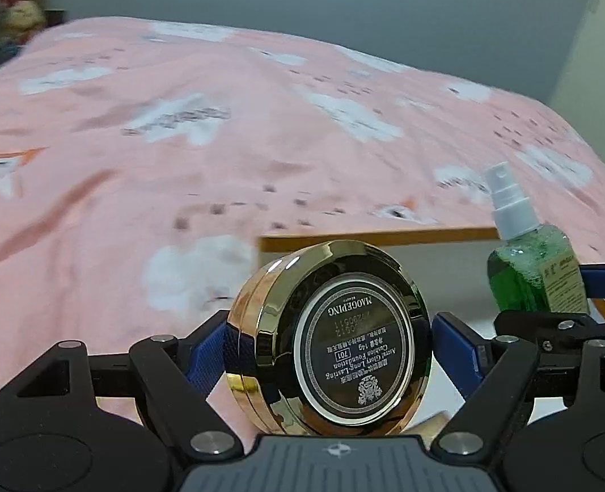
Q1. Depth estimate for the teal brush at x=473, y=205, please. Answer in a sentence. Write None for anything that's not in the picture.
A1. None

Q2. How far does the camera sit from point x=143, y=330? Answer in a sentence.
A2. The distance between the lens and point x=143, y=330 is 0.323 meters.

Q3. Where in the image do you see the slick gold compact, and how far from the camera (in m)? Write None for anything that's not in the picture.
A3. x=330, y=341, 0.123 meters

